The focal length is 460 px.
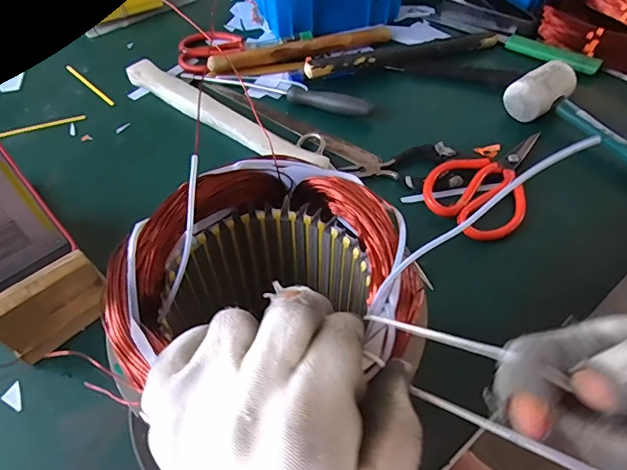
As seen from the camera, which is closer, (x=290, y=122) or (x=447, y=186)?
(x=447, y=186)

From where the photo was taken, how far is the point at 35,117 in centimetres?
53.9

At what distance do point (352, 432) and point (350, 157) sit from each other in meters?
0.381

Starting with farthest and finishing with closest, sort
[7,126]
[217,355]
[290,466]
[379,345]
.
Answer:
[7,126]
[379,345]
[217,355]
[290,466]

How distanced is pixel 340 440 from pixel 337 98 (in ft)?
1.456

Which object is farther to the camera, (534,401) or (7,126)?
(7,126)

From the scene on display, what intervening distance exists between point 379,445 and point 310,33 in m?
0.563

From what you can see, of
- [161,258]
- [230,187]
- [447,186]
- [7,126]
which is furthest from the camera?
[7,126]

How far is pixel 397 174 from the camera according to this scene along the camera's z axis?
1.532ft

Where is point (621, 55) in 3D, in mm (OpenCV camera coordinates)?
(381, -223, 568)

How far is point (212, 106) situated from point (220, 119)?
0.026m

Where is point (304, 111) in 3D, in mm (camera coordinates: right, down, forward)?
(-11, -149, 551)

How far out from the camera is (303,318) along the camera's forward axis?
6.54 inches

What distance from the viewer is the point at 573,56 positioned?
570 mm

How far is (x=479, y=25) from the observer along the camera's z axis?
2.079ft

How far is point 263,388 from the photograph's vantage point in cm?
14.8

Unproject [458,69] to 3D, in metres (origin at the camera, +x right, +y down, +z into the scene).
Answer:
(0.184, -0.210, 0.584)

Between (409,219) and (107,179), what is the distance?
0.316m

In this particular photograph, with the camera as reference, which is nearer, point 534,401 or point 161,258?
point 534,401

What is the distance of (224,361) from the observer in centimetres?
15.8

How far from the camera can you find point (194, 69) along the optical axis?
586mm

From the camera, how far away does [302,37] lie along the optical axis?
61.0 cm

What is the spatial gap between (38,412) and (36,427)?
0.011 m
